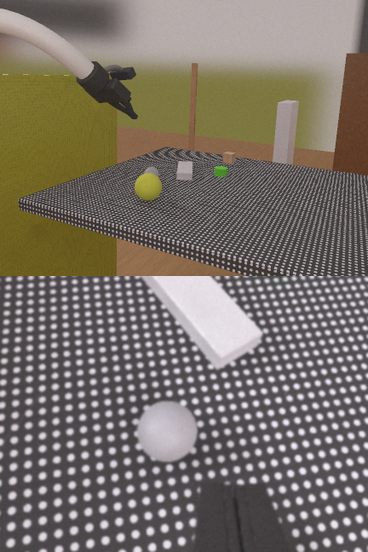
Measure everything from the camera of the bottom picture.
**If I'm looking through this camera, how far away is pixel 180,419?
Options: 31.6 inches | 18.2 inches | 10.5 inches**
10.5 inches

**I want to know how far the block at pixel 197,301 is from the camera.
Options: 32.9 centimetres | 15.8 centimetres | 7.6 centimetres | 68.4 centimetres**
32.9 centimetres

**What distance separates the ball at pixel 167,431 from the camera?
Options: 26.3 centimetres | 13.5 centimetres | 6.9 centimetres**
26.3 centimetres

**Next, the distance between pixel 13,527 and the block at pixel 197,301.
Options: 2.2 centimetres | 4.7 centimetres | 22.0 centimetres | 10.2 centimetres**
22.0 centimetres

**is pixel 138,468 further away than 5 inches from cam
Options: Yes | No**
Yes

